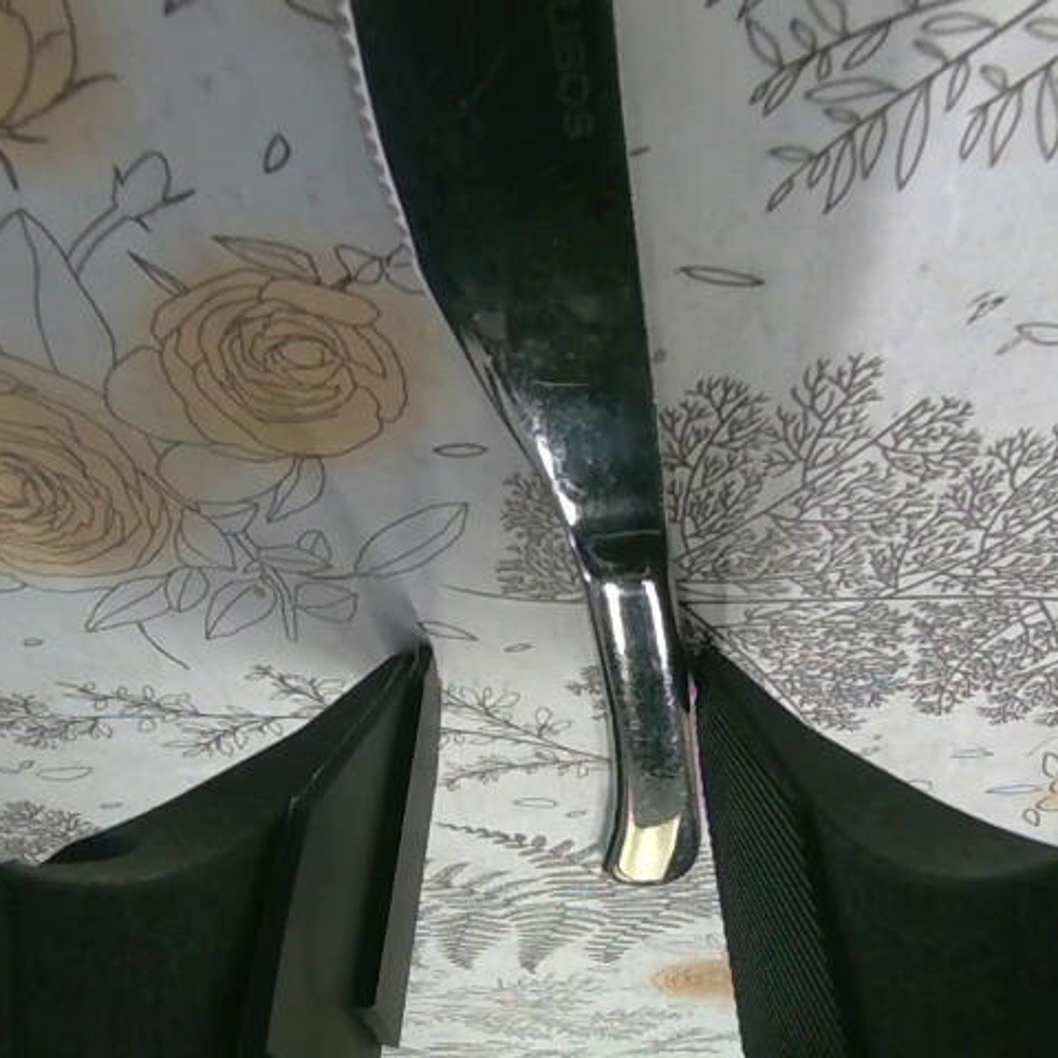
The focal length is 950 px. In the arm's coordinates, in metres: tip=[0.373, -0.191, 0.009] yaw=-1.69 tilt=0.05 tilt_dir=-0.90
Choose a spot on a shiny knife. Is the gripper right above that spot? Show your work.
Shiny knife: at (490, 93)
Where the gripper would land: (561, 658)
Error right in the picture: about -0.006 m
Error up in the picture: about 0.090 m
Picture right, in the arm's axes = (cos(yaw), sin(yaw)) = (cos(-1.69), sin(-1.69)) = (-0.119, -0.993)
Picture up, in the arm's axes = (-sin(yaw), cos(yaw)) = (0.993, -0.119)
Move = error right * picture right + error up * picture up = -0.006 * (-0.119, -0.993) + 0.090 * (0.993, -0.119) = (0.090, -0.005) m
Goal = tip + move = (0.373, -0.191) + (0.090, -0.005) = (0.463, -0.196) m
Distance to move = sqrt(0.090^2 + (-0.005)^2) = 0.090 m
Lined up (within 0.02 m)? 0.090 >= 0.02, so no
